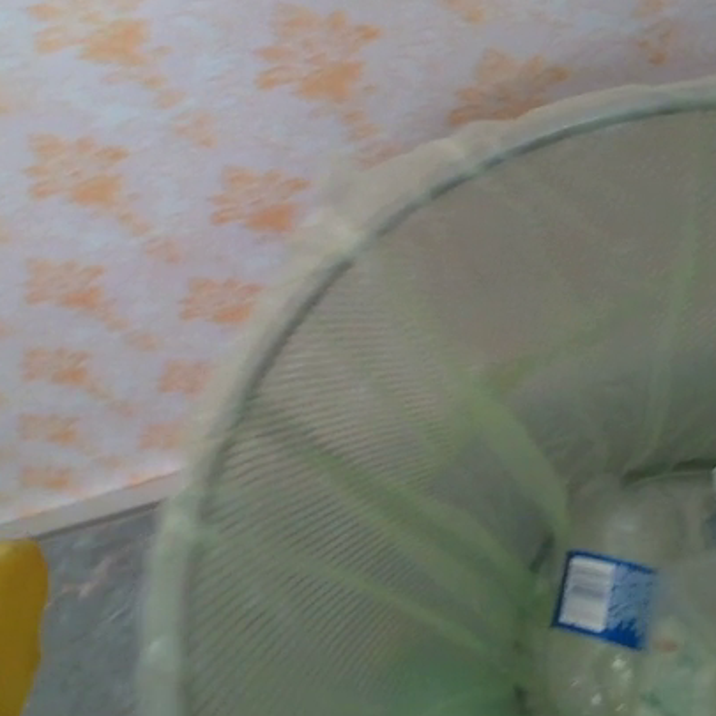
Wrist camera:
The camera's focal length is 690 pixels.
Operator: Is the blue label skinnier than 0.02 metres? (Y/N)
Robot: N
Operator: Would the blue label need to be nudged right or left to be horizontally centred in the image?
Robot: left
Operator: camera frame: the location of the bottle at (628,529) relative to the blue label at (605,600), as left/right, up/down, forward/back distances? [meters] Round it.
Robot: 0.02 to the right, 0.03 up, 0.02 forward
